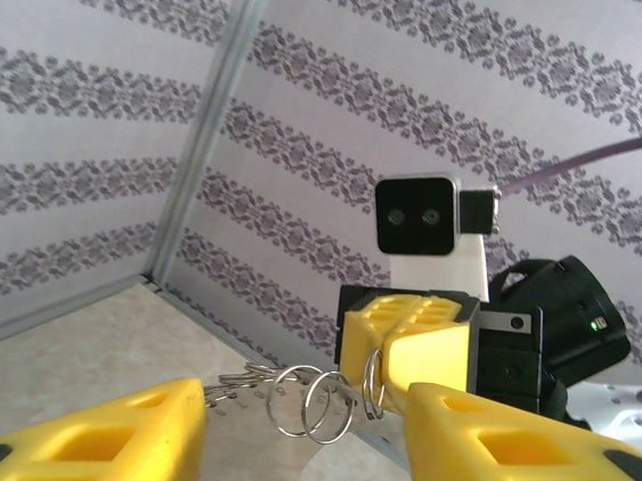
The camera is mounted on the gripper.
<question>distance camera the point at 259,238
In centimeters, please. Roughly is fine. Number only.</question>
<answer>82</answer>
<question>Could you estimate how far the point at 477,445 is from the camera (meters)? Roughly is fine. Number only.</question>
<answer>0.07</answer>
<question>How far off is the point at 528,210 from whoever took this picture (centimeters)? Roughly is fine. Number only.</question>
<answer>66</answer>
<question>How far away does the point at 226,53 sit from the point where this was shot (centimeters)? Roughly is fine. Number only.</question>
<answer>75</answer>
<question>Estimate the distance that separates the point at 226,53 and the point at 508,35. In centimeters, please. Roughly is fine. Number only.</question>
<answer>44</answer>
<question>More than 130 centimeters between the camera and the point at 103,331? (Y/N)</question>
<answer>N</answer>
